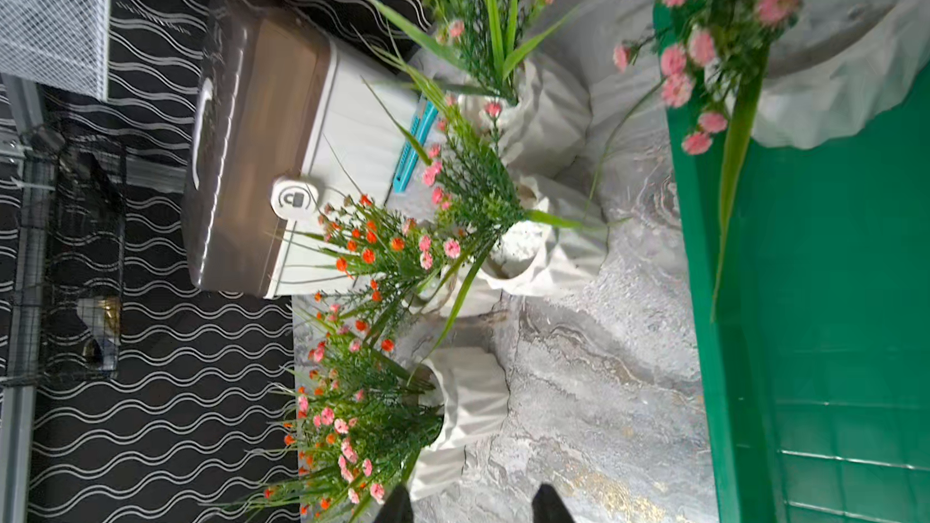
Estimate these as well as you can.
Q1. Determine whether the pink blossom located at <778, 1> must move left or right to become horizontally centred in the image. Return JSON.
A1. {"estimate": "left"}

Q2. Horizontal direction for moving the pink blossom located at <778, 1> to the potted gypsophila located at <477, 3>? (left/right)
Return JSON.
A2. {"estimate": "left"}

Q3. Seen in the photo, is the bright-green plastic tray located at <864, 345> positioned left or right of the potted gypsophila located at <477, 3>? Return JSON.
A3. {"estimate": "right"}

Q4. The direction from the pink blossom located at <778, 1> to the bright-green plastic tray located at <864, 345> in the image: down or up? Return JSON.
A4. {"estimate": "down"}

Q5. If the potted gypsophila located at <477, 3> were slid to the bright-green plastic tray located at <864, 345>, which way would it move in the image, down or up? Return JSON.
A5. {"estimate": "down"}

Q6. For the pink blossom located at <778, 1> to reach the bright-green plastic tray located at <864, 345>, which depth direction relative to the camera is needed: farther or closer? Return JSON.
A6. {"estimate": "farther"}

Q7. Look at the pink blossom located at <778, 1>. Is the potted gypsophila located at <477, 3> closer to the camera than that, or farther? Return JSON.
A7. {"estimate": "farther"}

